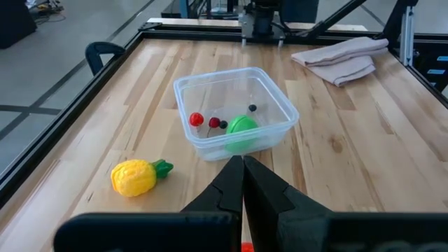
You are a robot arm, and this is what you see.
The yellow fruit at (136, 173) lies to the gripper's left.
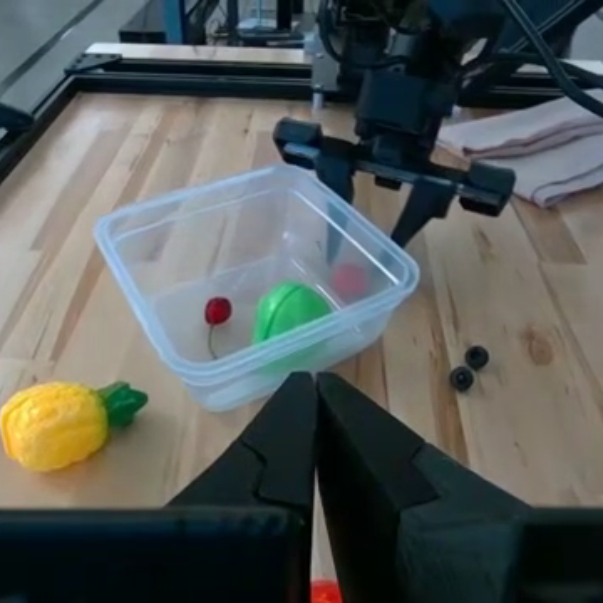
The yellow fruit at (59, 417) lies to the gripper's left.
